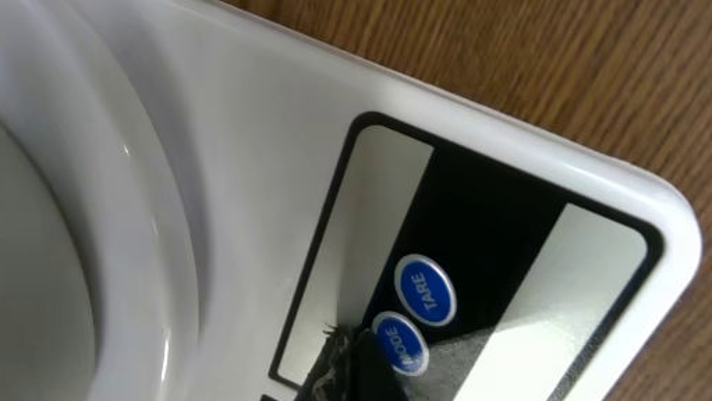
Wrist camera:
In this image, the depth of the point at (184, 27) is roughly 0.09m.
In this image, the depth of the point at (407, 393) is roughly 0.10m.
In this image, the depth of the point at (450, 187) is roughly 0.08m.
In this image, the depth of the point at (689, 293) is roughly 0.08m.
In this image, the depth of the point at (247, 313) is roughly 0.10m.
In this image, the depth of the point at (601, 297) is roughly 0.08m.
